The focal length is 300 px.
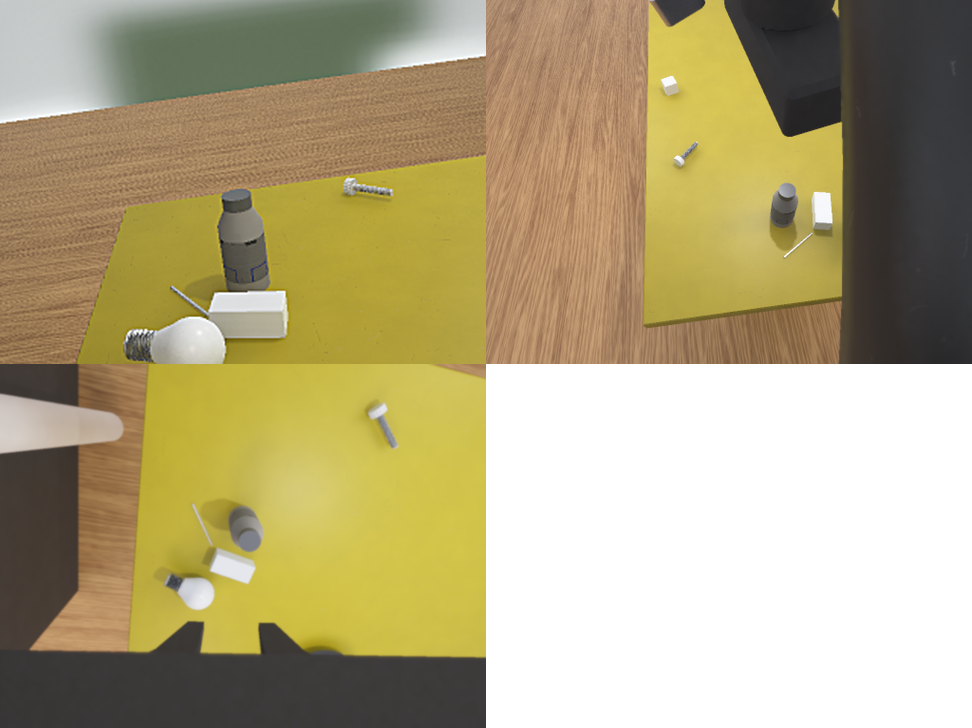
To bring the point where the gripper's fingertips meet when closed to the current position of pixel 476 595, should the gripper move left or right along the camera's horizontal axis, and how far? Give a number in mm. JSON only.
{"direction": "right", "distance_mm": 468}

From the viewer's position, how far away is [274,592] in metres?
0.546

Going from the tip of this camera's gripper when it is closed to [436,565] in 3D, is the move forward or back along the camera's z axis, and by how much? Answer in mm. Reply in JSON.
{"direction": "forward", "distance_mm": 424}

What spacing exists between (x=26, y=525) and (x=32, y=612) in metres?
0.272

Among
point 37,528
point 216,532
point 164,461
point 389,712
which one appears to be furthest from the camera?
point 37,528

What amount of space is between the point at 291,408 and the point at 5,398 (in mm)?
444

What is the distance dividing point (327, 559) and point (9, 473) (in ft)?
2.394

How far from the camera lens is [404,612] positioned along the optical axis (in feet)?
1.942

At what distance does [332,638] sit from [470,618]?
290mm

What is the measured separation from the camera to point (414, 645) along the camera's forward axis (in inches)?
24.59

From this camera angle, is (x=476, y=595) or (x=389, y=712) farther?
(x=476, y=595)

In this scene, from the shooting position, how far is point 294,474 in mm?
472

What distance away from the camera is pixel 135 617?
0.536 m

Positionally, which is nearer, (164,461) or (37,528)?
(164,461)

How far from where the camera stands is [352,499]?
496mm

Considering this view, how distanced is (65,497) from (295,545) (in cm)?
84.1

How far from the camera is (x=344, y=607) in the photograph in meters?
0.573

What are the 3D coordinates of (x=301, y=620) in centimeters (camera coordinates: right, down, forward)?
(11.1, 14.3, 57.4)

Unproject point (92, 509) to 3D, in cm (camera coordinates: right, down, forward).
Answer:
(-56.0, -13.7, 111.5)

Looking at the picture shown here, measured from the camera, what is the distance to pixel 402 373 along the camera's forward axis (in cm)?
43.5

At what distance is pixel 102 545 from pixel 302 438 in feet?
3.183

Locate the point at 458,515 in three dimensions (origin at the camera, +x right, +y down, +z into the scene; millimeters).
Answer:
(379, -54, 526)

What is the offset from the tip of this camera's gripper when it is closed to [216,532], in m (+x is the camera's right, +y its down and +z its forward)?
(-0.038, -0.058, 0.358)

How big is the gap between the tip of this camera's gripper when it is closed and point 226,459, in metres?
0.360

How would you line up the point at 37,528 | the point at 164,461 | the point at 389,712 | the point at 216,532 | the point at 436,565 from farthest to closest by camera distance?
1. the point at 37,528
2. the point at 436,565
3. the point at 216,532
4. the point at 164,461
5. the point at 389,712

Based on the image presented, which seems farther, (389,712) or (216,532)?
(216,532)

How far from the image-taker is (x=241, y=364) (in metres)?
0.410
